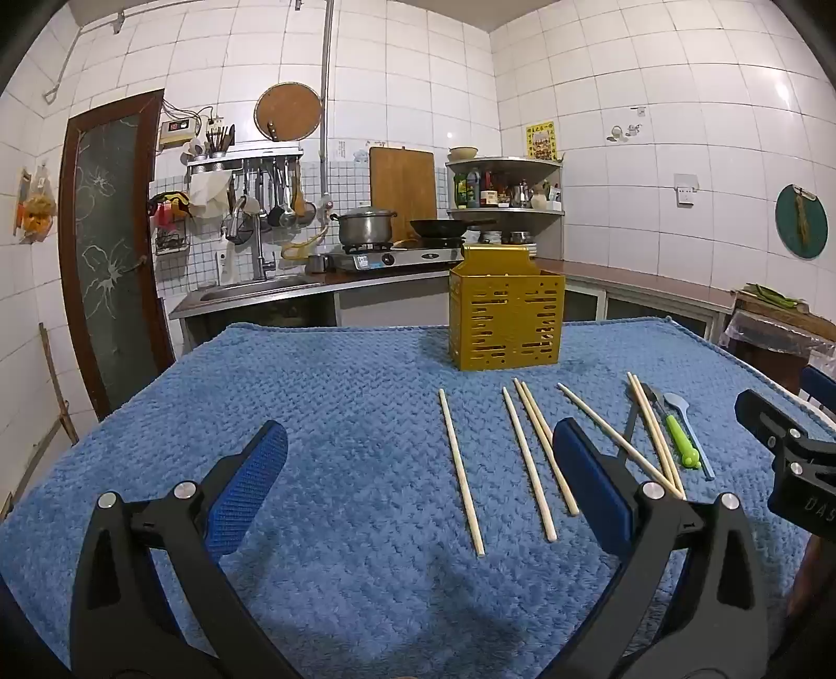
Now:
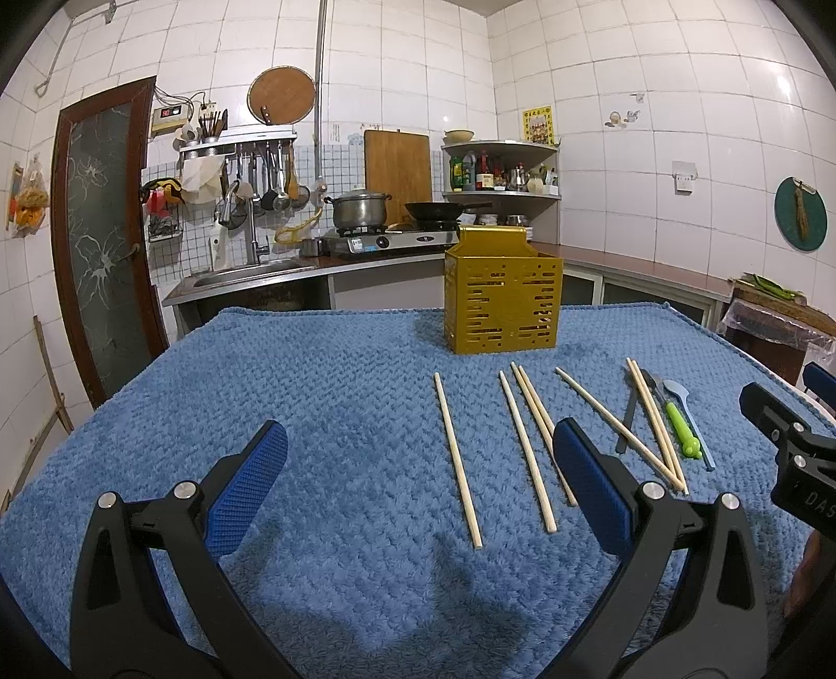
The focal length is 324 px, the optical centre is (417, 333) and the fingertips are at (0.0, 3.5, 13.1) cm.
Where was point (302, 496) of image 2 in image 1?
[310, 506]
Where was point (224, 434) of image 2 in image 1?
[233, 445]
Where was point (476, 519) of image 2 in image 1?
[479, 528]
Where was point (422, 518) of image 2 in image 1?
[427, 527]
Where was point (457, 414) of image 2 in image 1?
[461, 428]
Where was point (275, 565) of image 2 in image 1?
[283, 571]
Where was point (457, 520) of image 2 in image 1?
[460, 529]
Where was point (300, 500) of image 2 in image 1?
[308, 509]
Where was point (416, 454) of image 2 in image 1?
[421, 466]
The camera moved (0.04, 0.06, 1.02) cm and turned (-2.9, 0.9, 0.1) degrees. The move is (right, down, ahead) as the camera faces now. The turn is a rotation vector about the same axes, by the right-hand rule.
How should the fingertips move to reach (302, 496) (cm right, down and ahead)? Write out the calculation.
Same point in image 1: (310, 506)
Lens distortion: too large to triangulate
Depth ≈ 20.3 cm
Right of the camera ≈ -8.4 cm
Down from the camera ≈ 11.9 cm
From the fingertips = (right, down, depth) − fingertips = (-8.4, 11.9, 20.3) − (0.0, 3.5, 13.1) = (-8.4, 8.4, 7.2) cm
Between the fingers? no
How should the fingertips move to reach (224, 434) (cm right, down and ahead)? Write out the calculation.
Same point in image 1: (233, 445)
Lens distortion: too large to triangulate
Depth ≈ 25.8 cm
Right of the camera ≈ -18.5 cm
Down from the camera ≈ 9.6 cm
From the fingertips = (right, down, depth) − fingertips = (-18.5, 9.6, 25.8) − (0.0, 3.5, 13.1) = (-18.5, 6.1, 12.7) cm
Between the fingers? no
